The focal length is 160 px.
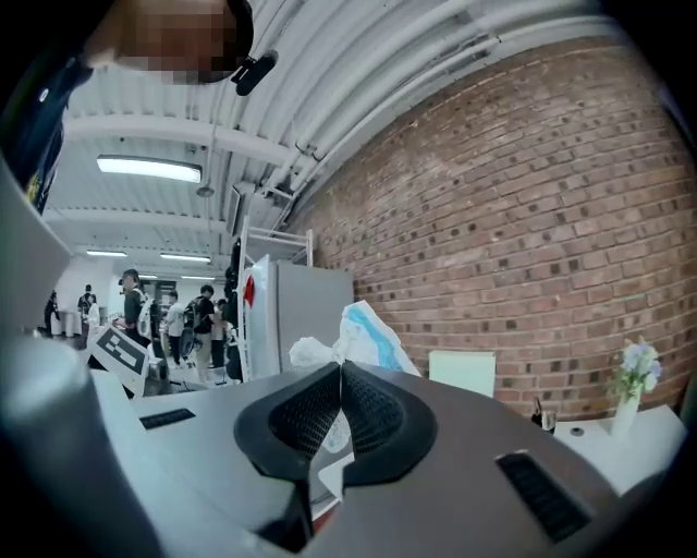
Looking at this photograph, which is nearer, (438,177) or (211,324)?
(438,177)

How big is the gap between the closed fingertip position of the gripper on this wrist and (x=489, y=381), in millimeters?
640

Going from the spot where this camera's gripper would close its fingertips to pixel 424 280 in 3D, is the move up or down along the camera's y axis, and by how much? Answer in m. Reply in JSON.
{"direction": "up", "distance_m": 0.058}

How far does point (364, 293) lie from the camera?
1043mm

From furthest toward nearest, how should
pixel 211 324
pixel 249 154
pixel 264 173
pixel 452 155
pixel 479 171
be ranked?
pixel 211 324
pixel 264 173
pixel 249 154
pixel 452 155
pixel 479 171

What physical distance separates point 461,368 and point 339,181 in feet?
4.96

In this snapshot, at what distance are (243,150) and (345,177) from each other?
95.7 cm

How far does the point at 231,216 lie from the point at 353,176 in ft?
5.91

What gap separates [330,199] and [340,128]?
596 mm

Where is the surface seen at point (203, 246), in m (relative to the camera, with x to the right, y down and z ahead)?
(-3.184, -0.766, 2.923)

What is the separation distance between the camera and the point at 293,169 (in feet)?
4.39

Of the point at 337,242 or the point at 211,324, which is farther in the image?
the point at 211,324

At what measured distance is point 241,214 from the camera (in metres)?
1.90

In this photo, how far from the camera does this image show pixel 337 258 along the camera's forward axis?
1.27 metres

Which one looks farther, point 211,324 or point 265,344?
point 211,324

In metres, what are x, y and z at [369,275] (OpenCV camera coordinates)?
(0.135, -0.039, 1.014)

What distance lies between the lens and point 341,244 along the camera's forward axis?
1237mm

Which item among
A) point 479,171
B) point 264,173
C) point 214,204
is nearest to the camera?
point 479,171

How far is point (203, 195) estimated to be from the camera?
4.096 ft

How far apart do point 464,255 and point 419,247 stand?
21.8cm

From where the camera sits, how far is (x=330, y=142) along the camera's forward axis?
1.00 metres

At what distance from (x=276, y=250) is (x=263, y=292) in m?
0.87

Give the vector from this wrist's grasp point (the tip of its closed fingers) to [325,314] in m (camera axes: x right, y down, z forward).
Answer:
(-0.113, 0.120, 0.748)

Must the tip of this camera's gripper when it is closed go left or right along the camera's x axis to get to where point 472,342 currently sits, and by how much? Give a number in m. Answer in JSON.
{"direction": "right", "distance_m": 0.521}

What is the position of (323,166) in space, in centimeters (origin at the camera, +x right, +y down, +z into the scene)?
(-20.0, -96.9, 121.9)

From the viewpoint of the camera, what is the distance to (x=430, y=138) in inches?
27.18

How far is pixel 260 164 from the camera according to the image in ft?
4.80
